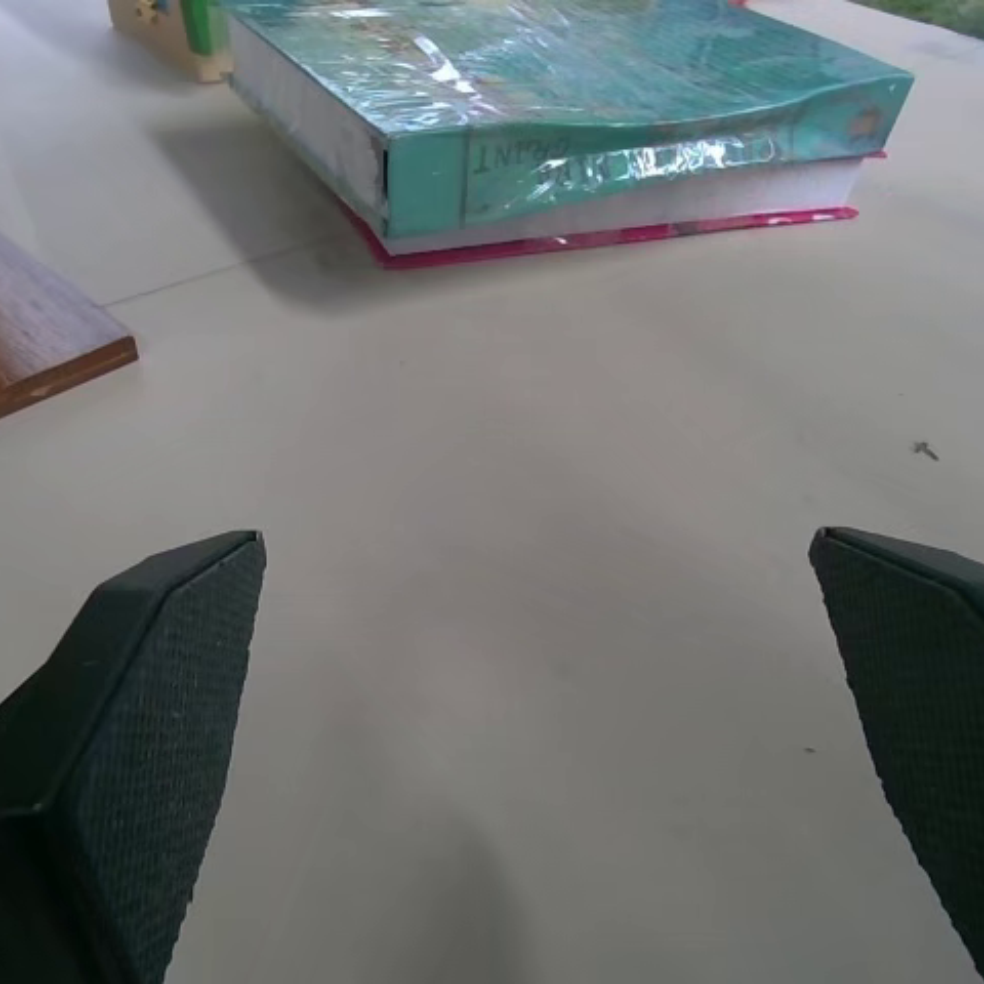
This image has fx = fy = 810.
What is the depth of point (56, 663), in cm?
6.6
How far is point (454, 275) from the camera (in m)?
0.28
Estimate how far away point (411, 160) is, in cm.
23.6
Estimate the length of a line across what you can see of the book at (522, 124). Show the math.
Real size ≈ 24.4 cm
Edge pixels: (275, 124), (892, 124)
Apparent size = 892 - 275 = 617 px
